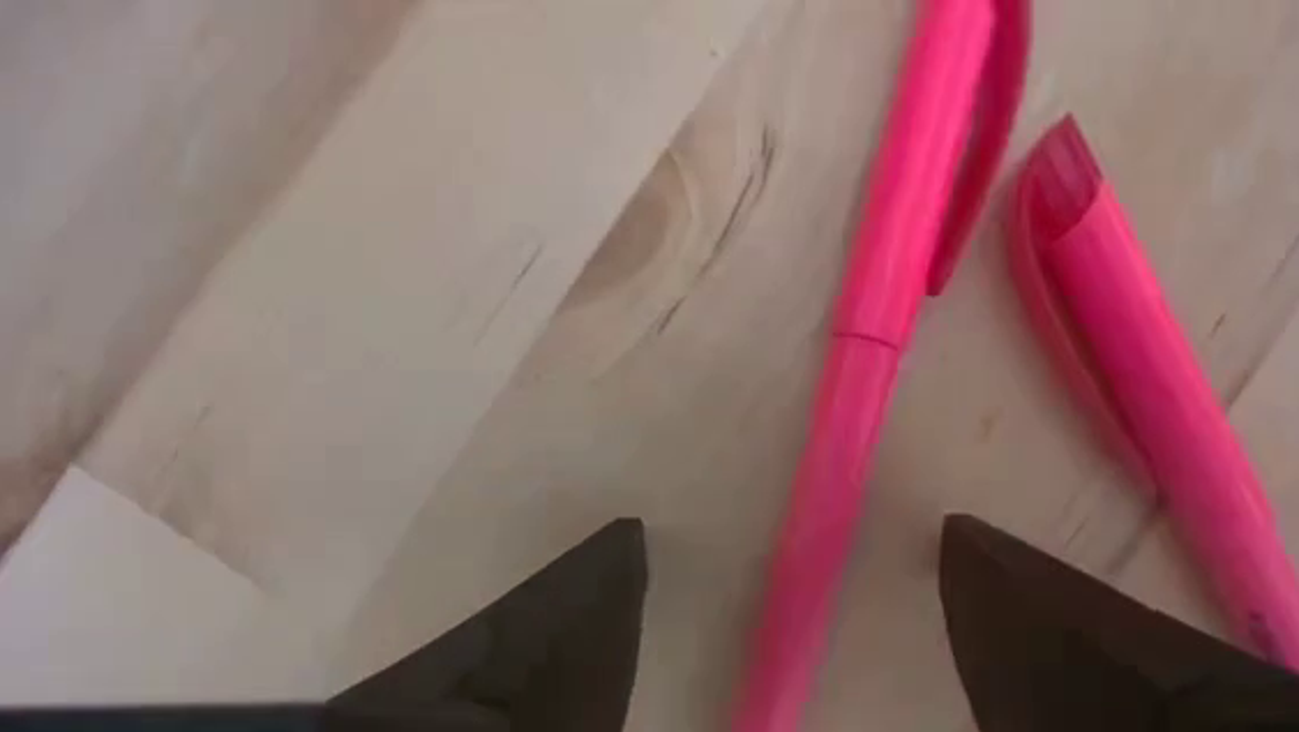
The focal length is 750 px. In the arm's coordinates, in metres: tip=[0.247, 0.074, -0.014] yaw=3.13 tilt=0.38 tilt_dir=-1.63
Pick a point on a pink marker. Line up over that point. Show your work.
Pink marker: pixel (852, 439)
Where the gripper would land: (797, 547)
Error right in the image ≈ 0.007 m
Error up in the image ≈ 0.016 m
Image right, in the arm's axes = (cos(yaw), sin(yaw)) = (cos(3.13), sin(3.13)) = (-1.000, 0.012)
Image up, in the arm's axes = (-sin(yaw), cos(yaw)) = (-0.012, -1.000)
Move = error right · image right + error up · image up = 0.007 · (-1.000, 0.012) + 0.016 · (-0.012, -1.000) = (-0.007, -0.016) m
New position = tip + move = (0.247, 0.074) + (-0.007, -0.016) = (0.240, 0.058) m
Distance to move = √((-0.007)² + (-0.016)²) = 0.017 m
Lined up before moving (within 0.02 m)? 0.017 < 0.02, so yes
